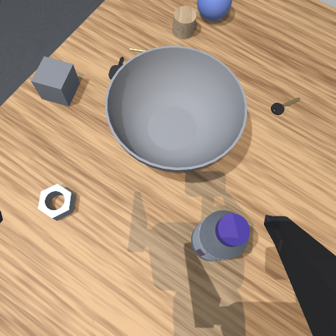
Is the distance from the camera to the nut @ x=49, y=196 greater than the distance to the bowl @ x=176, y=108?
no
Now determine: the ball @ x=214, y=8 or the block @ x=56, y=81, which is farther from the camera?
the ball
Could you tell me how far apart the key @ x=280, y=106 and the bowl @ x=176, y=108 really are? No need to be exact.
approx. 16 cm
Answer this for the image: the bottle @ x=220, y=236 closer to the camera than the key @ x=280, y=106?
yes
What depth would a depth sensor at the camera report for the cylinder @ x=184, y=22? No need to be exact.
approx. 46 cm
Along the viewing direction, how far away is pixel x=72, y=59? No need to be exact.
approx. 46 cm
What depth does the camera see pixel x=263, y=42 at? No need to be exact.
approx. 50 cm
